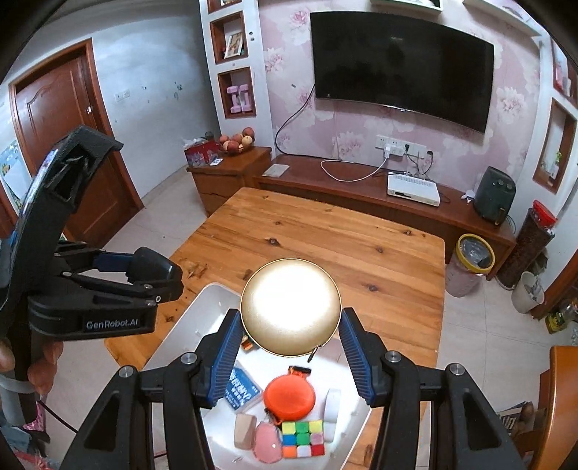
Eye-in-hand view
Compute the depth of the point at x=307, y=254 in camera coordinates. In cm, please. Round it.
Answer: 51
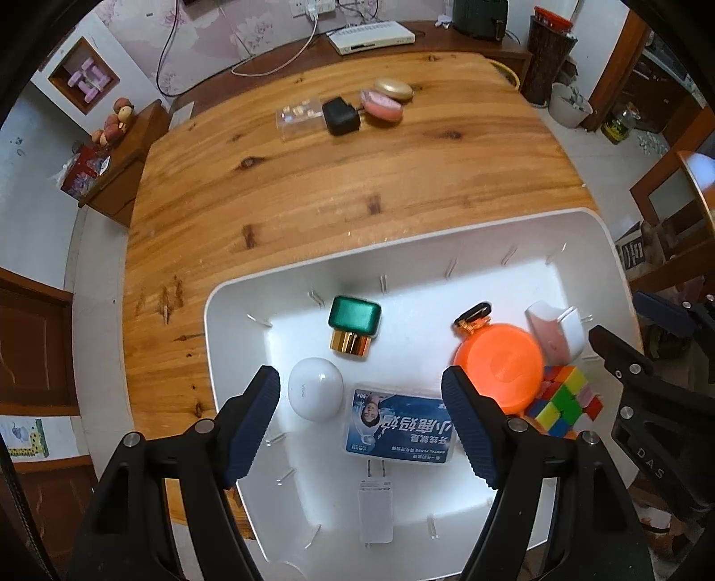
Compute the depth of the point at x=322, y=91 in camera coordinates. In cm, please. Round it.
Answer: 32
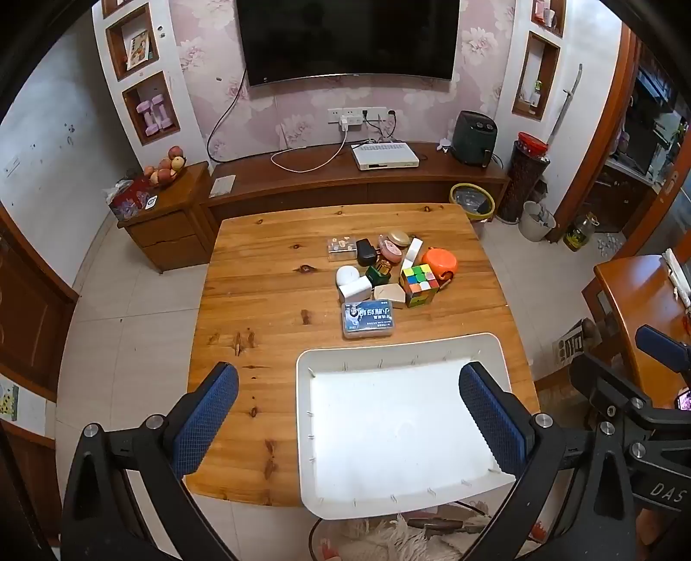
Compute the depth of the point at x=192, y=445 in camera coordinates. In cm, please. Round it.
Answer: 6
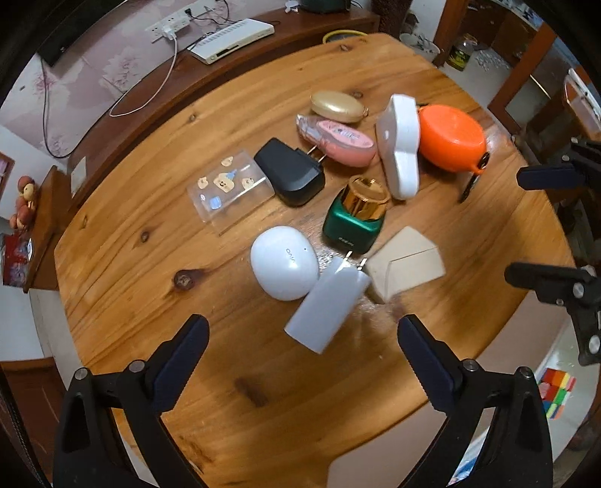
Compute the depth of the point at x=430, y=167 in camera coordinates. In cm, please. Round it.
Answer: 19
